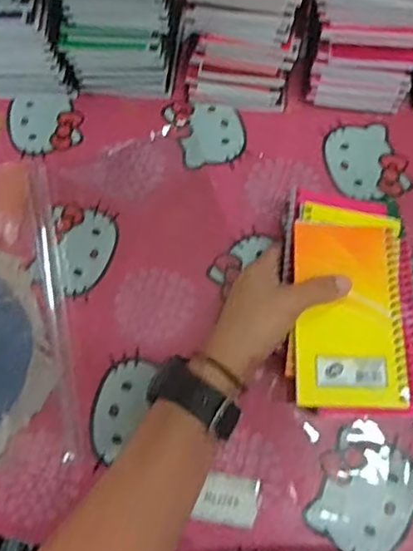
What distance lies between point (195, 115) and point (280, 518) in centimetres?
34.7

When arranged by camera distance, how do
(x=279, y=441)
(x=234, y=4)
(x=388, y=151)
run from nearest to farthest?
(x=234, y=4), (x=279, y=441), (x=388, y=151)

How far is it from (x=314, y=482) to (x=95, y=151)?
342 millimetres

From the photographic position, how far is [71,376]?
505 millimetres

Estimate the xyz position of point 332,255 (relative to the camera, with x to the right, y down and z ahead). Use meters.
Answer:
(0.098, -0.018, 0.450)

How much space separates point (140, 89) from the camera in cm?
54.7

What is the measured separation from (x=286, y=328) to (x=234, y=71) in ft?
0.791

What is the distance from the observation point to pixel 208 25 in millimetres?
463

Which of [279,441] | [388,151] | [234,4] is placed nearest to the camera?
[234,4]

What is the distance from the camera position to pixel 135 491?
0.396 metres

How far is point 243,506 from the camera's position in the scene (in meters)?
0.472

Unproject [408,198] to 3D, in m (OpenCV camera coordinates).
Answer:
(0.186, -0.072, 0.519)

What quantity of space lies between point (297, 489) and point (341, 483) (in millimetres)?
34

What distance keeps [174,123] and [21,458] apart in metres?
0.311

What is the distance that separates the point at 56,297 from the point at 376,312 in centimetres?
26.7

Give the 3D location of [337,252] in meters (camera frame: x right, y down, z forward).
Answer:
(0.102, -0.020, 0.451)

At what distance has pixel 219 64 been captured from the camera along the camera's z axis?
0.510 m

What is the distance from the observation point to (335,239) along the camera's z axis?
452mm

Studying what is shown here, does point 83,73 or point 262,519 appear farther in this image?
point 83,73

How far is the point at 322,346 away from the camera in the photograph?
437 millimetres

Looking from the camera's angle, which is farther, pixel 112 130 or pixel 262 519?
pixel 112 130

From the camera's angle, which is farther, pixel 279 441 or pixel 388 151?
pixel 388 151

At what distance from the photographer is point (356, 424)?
18.79 inches
